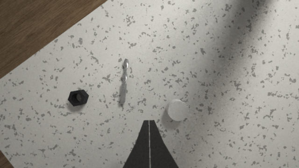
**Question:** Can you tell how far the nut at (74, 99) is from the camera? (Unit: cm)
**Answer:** I'd say 24.7cm.

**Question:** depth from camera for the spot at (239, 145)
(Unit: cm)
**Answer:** It's roughly 26.0cm from the lens.

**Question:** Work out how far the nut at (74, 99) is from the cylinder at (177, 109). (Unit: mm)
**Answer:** Best guess: 224mm.

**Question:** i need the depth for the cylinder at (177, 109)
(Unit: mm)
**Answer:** Around 234mm.

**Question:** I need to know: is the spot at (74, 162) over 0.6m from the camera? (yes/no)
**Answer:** no

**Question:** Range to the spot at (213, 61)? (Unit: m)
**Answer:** Maybe 0.252m.

